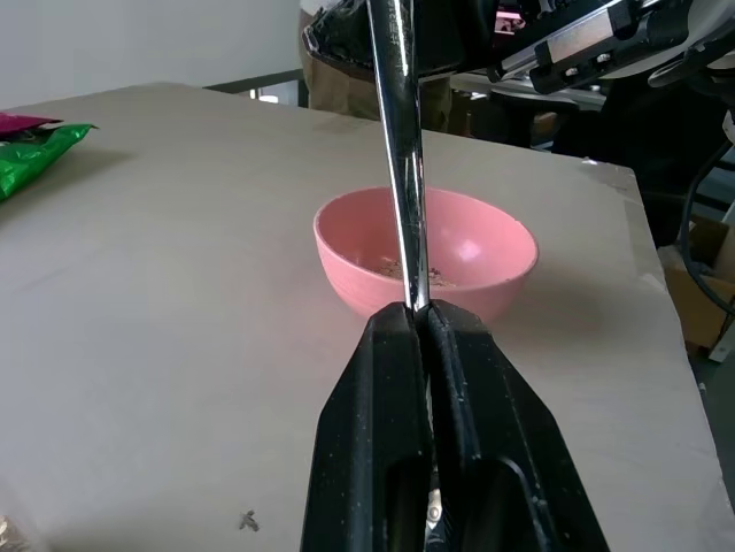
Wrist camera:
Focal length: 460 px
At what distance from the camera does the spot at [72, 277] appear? 28.3 centimeters
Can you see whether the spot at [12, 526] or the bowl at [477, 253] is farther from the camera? The bowl at [477, 253]
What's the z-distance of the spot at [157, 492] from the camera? 17.2 centimeters
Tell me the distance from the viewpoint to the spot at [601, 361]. 26.3 centimeters
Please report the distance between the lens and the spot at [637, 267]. 36.9 centimeters
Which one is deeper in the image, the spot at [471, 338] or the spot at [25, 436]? The spot at [25, 436]
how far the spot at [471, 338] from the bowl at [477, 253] 23.0 centimeters
